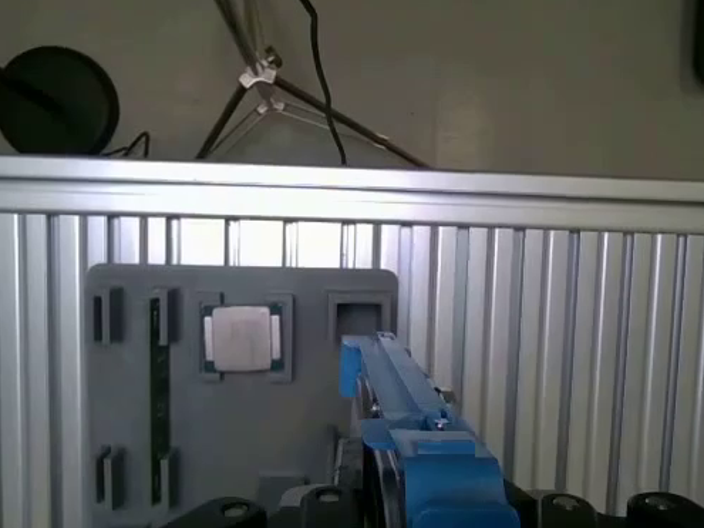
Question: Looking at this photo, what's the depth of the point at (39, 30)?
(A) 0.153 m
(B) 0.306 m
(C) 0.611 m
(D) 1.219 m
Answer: (D) 1.219 m

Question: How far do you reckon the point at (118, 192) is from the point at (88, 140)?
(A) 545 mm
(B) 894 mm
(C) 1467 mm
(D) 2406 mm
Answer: (B) 894 mm

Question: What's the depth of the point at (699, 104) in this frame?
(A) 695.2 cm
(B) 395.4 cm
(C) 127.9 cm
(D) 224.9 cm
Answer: (C) 127.9 cm

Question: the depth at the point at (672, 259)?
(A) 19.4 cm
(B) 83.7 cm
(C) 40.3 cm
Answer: (C) 40.3 cm

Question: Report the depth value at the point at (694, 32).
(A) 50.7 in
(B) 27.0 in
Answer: (A) 50.7 in

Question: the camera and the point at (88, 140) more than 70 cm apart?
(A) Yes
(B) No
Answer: (A) Yes

